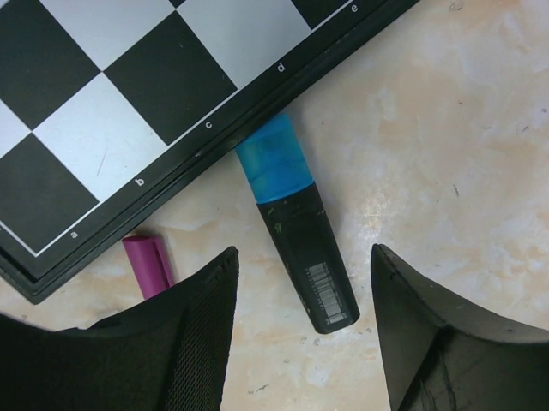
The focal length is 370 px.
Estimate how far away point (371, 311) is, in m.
0.193
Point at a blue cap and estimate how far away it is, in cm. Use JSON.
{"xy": [269, 153], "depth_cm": 15.3}
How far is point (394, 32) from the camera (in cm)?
16.2
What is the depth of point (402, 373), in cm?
9.9
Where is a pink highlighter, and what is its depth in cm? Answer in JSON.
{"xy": [142, 247], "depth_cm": 16.3}
